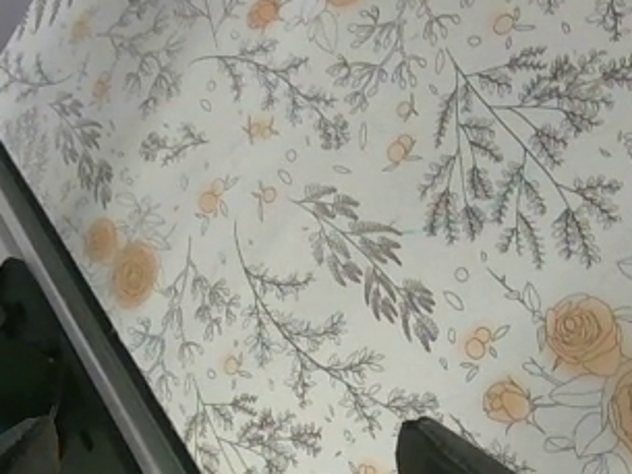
(1) Checking: how far is point column 564, row 249 from my camera right now, in cm? Return JSON.
Solution: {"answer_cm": 32.9}
(2) Point column 293, row 40 or point column 46, row 83: which one is nearer the camera? Return JSON.
Solution: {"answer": "point column 293, row 40"}
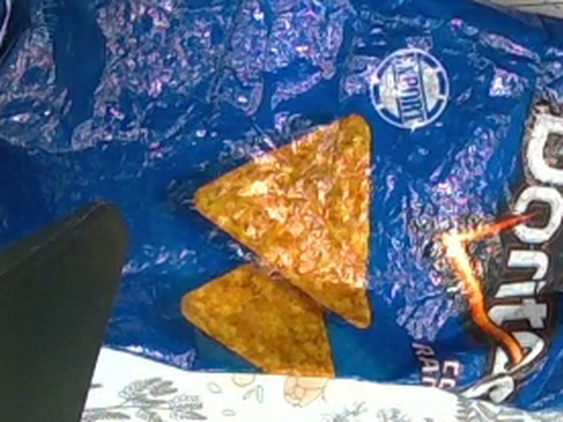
(3) Checking: how far is point column 517, row 202 from my camera right now, in cm? Return JSON.
Solution: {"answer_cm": 29.8}
(4) Point column 272, row 151 or point column 90, row 227: which one is nearer the camera? Return JSON.
Solution: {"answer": "point column 90, row 227"}
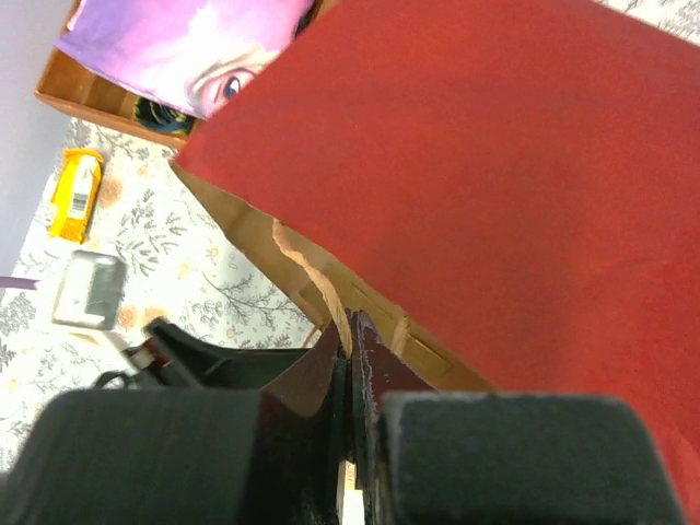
(5) Checking: how far is point column 107, row 120 from my camera right now, in cm? Return JSON.
Solution: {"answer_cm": 48.6}
(6) Point column 209, row 135 or point column 501, row 374: which one is nearer the camera? Return JSON.
Solution: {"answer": "point column 501, row 374"}
